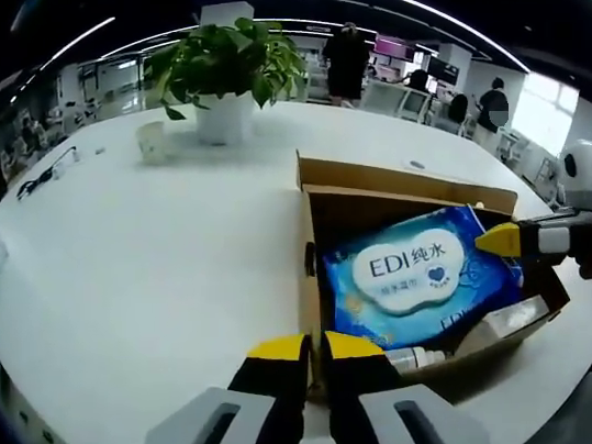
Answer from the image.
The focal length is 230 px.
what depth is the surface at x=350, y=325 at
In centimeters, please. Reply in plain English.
Looks like 17.2 cm.
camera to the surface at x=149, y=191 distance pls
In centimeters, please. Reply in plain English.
It's about 35.8 cm away.
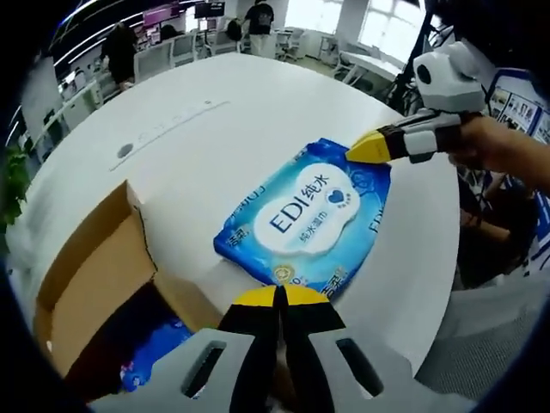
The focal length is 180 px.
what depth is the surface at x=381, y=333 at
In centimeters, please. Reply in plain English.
Looks like 14.2 cm.
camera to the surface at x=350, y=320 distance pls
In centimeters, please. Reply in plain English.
It's about 15.2 cm away.
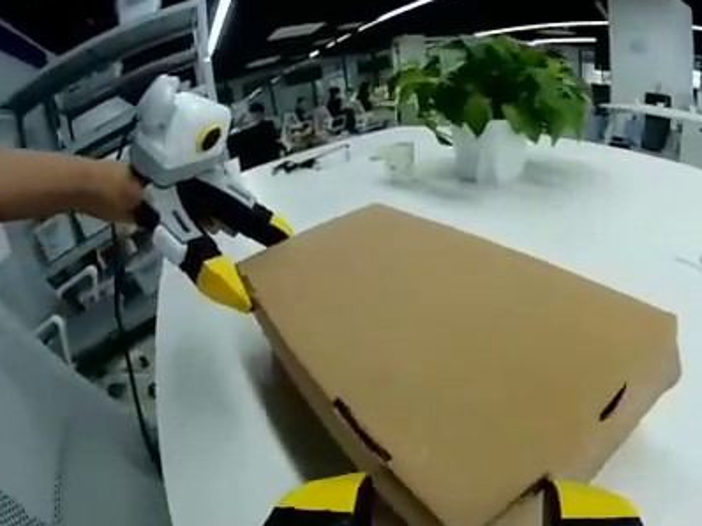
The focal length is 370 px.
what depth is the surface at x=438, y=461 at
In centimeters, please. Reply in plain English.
Looks like 11.0 cm.
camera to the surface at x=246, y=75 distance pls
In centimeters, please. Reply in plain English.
It's about 600.1 cm away.
